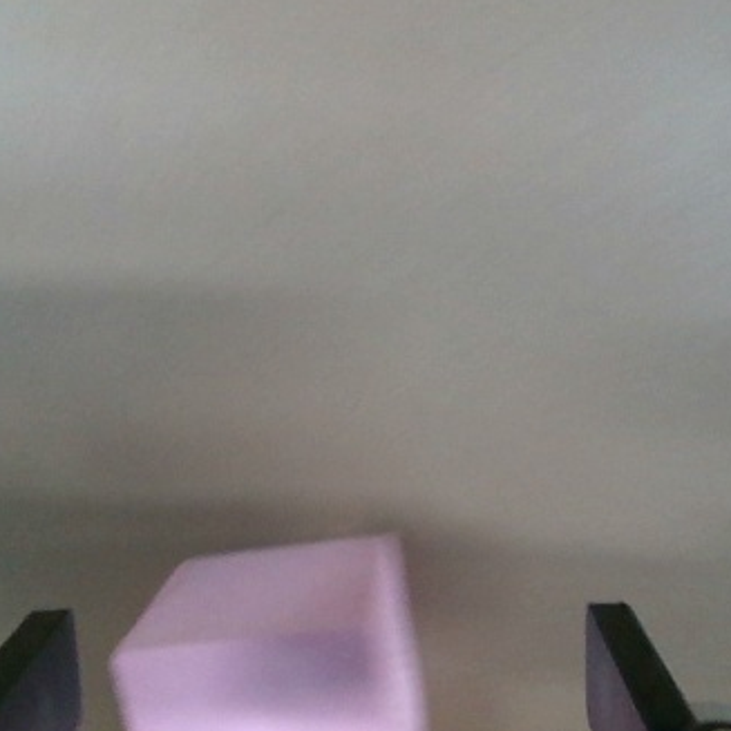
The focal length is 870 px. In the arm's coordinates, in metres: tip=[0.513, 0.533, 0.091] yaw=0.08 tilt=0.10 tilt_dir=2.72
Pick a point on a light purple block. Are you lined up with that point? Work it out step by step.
Light purple block: at (269, 694)
Spot straight below the gripper: (344, 589)
Offset right in the image ≈ -0.013 m
Offset up in the image ≈ -0.017 m
Image right, in the arm's axes = (cos(yaw), sin(yaw)) = (cos(0.08), sin(0.08)) = (0.997, 0.080)
Image up, in the arm's axes = (-sin(yaw), cos(yaw)) = (-0.080, 0.997)
Move = offset right * image right + offset up * image up = -0.013 * (0.997, 0.080) + (-0.017) * (-0.080, 0.997) = (-0.012, -0.018) m
New position = tip + move = (0.513, 0.533) + (-0.012, -0.018) = (0.501, 0.515) m
Distance to move = sqrt((-0.012)^2 + (-0.018)^2) = 0.022 m
Lined up (within 0.02 m)? 0.022 >= 0.02, so no
